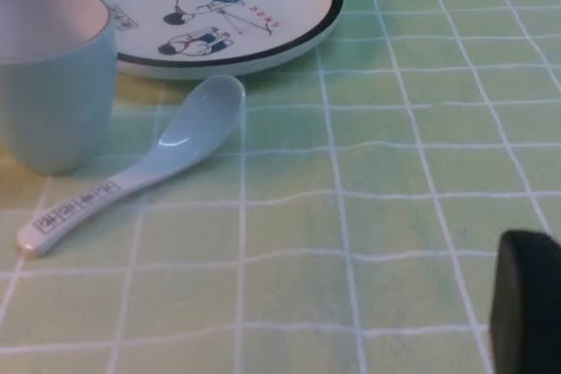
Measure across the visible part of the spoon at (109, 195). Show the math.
Physical size ≈ 13.4 cm
Edges: (33, 257), (243, 88)
Apparent size = sqrt((243 - 33)^2 + (257 - 88)^2) = 270 px
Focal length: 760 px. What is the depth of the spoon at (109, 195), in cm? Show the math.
Distance = focal length * physical size / apparent size = 760 * 13.4 / 270 = 37.7 cm
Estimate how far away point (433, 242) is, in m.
0.343
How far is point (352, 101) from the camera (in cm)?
43.5
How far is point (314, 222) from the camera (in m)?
0.353
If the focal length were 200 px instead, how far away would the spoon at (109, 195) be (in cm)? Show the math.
Distance = focal length * physical size / apparent size = 200 * 13.4 / 270 = 9.9 cm
